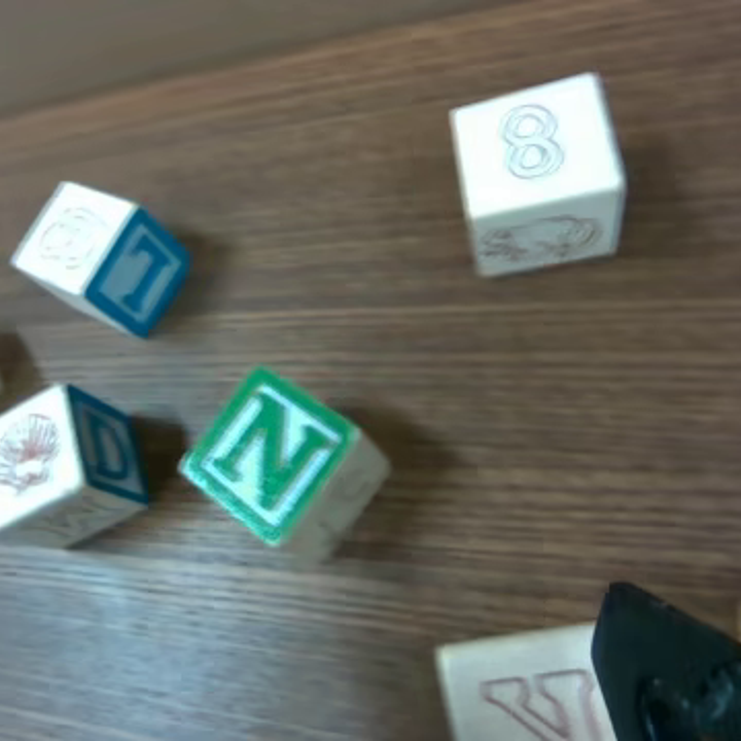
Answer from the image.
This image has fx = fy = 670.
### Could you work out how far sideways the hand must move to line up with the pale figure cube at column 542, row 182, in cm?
5.5 centimetres right

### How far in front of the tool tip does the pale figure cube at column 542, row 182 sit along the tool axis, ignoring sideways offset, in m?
0.069 metres

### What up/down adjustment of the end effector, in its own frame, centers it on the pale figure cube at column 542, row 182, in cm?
4.9 centimetres up

